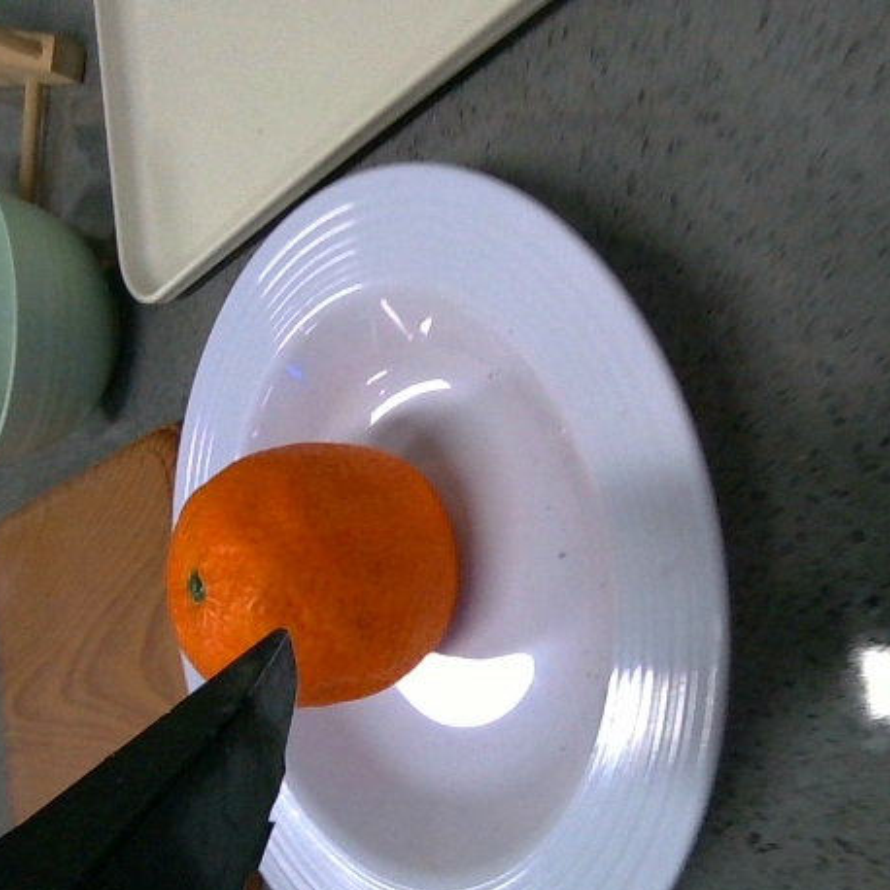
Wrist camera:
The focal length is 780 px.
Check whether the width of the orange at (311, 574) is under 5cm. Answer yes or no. no
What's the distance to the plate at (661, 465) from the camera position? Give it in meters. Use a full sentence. The plate at (661, 465) appears at a camera distance of 0.152m.
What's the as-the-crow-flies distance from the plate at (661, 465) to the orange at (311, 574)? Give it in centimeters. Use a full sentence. Going straight from the plate at (661, 465) to the orange at (311, 574) covers 8.4cm.
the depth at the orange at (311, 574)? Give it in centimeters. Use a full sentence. From the lens, the orange at (311, 574) is about 17.7cm away.
